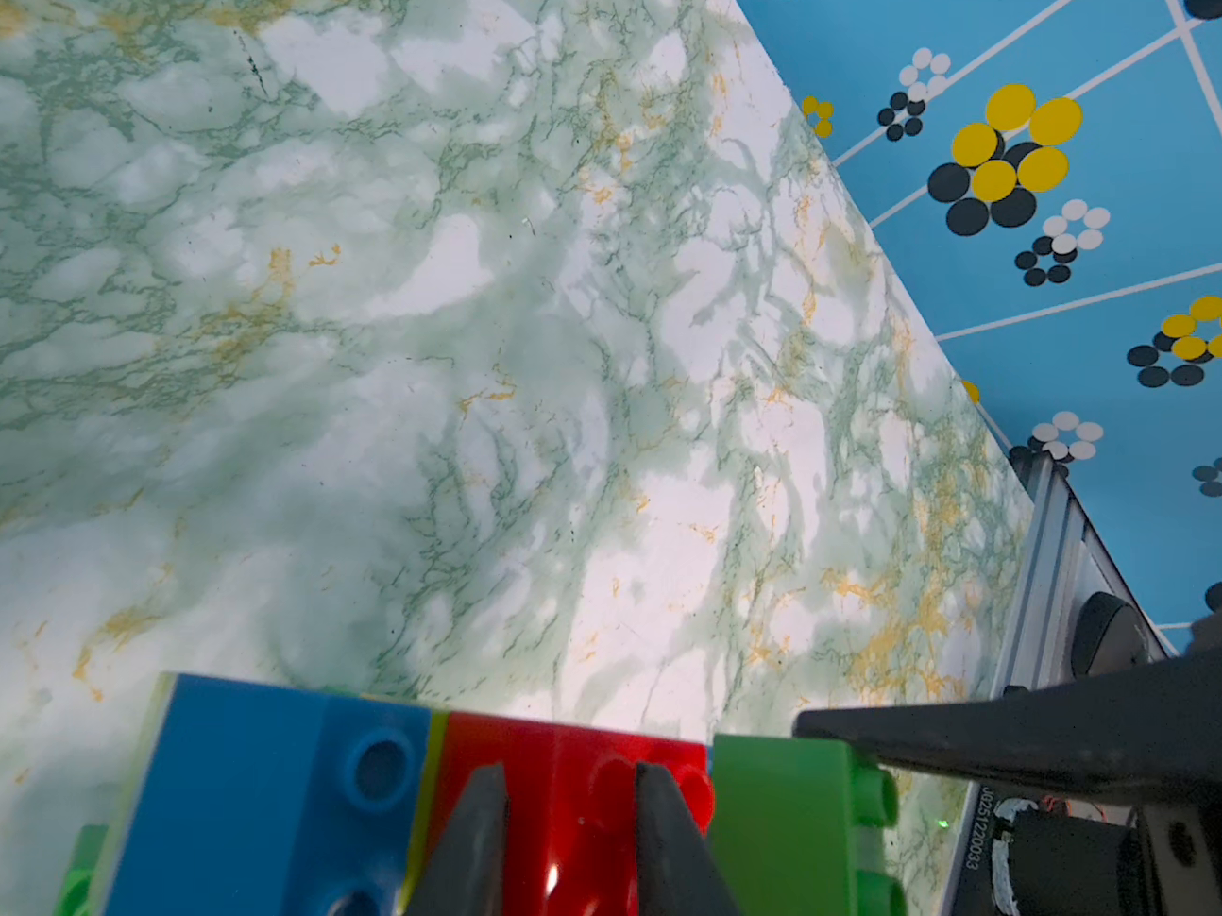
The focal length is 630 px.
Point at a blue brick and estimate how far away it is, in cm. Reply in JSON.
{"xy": [252, 869], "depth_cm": 8.0}
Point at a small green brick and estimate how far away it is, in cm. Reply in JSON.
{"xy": [806, 802], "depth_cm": 11.7}
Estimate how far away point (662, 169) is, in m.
0.342
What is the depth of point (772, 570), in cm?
31.9
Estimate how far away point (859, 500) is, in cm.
37.2
